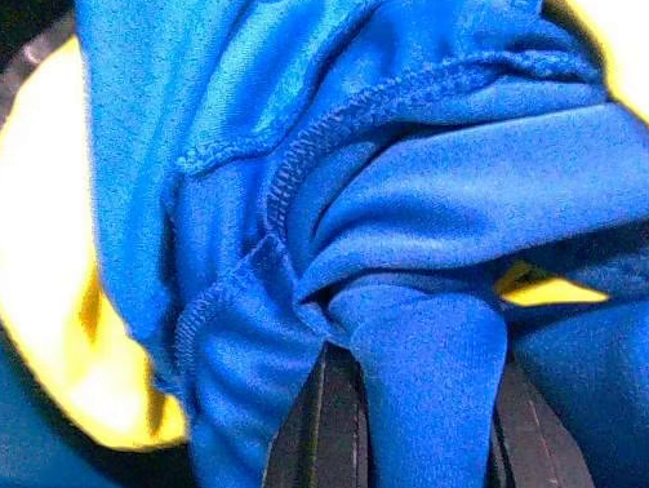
Of pixel (221, 164) and pixel (583, 12), the shallower in depth is pixel (583, 12).
The camera is separated from pixel (427, 354) by 7.2 cm.
From pixel (333, 196) to pixel (263, 305) it is 2.6 cm.
The camera sees pixel (263, 305) at a depth of 10.2 cm.
In camera coordinates, pixel (574, 323) has a depth of 8.4 cm.
Along the camera's viewing axis, pixel (333, 196) is 9.6 cm out.
Pixel (187, 409) and pixel (574, 323) are 8.2 cm apart.
Relative to the camera, pixel (187, 409) sits at a depth of 11.5 cm.
